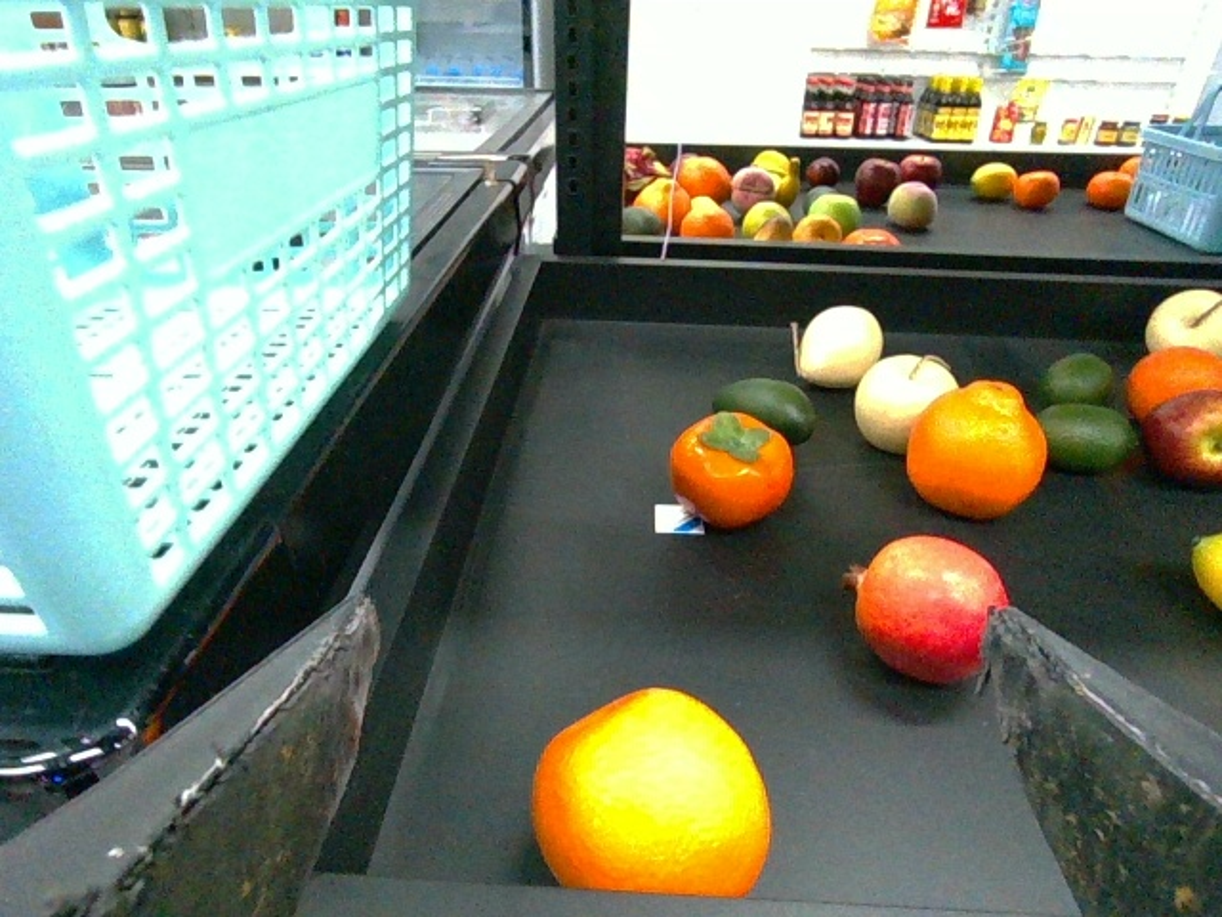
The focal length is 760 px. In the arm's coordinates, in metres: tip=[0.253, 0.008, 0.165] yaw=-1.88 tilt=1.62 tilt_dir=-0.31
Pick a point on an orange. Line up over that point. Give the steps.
Orange: at (653, 793)
Where the gripper would land: below the image
Error right in the image ≈ 0.014 m
Error up in the image ≈ 0.121 m
Image right, in the arm's axes = (cos(yaw), sin(yaw)) = (cos(-1.88), sin(-1.88)) = (-0.304, -0.953)
Image up, in the arm's axes = (-sin(yaw), cos(yaw)) = (0.953, -0.304)
Move = error right × image right + error up × image up = 0.014 × (-0.304, -0.953) + 0.121 × (0.953, -0.304) = (0.111, -0.050) m
Goal = tip + move = (0.253, 0.008) + (0.111, -0.050) = (0.364, -0.042) m
Length of the move = √(0.111² + (-0.050)²) = 0.122 m
Lined up already (within 0.02 m)? 0.122 ≥ 0.02, so no
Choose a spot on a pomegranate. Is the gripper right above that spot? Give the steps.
Pomegranate: at (928, 608)
Where the gripper would land: below the image
Error right in the image ≈ 0.169 m
Error up in the image ≈ 0.248 m
Image right, in the arm's axes = (cos(yaw), sin(yaw)) = (cos(-1.88), sin(-1.88)) = (-0.304, -0.953)
Image up, in the arm's axes = (-sin(yaw), cos(yaw)) = (0.953, -0.304)
Move = error right × image right + error up × image up = 0.169 × (-0.304, -0.953) + 0.248 × (0.953, -0.304) = (0.185, -0.236) m
Goal = tip + move = (0.253, 0.008) + (0.185, -0.236) = (0.438, -0.228) m
Length of the move = √(0.185² + (-0.236)²) = 0.300 m
Lined up (within 0.02 m)? 0.300 ≥ 0.02, so no
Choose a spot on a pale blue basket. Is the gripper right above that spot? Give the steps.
Pale blue basket: at (191, 285)
Where the gripper would land: below the image
Error right in the image ≈ -0.137 m
Error up in the image ≈ 0.152 m
Image right, in the arm's axes = (cos(yaw), sin(yaw)) = (cos(-1.88), sin(-1.88)) = (-0.304, -0.953)
Image up, in the arm's axes = (-sin(yaw), cos(yaw)) = (0.953, -0.304)
Move = error right × image right + error up × image up = -0.137 × (-0.304, -0.953) + 0.152 × (0.953, -0.304) = (0.187, 0.084) m
Goal = tip + move = (0.253, 0.008) + (0.187, 0.084) = (0.440, 0.092) m
Length of the move = √(0.187² + 0.084²) = 0.205 m
Lined up (within 0.02 m)? 0.205 ≥ 0.02, so no
